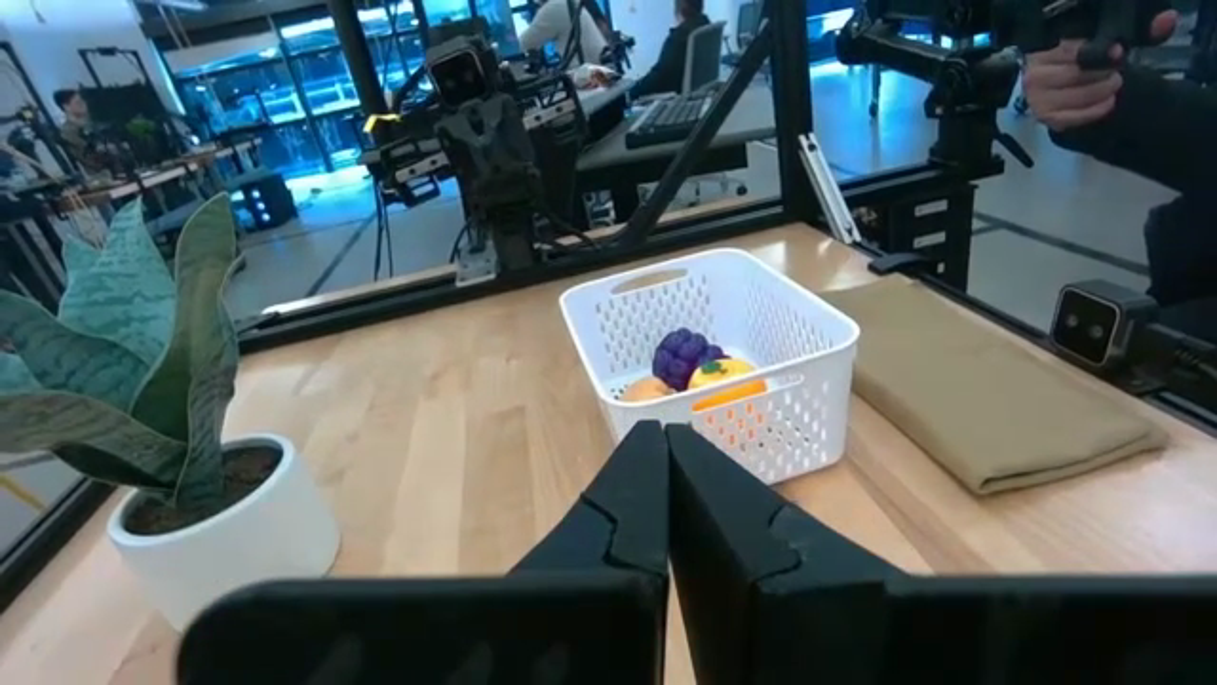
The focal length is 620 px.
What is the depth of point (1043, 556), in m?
0.28
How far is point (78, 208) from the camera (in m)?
3.29
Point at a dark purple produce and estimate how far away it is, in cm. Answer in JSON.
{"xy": [687, 351], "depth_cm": 43.0}
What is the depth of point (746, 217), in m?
0.76
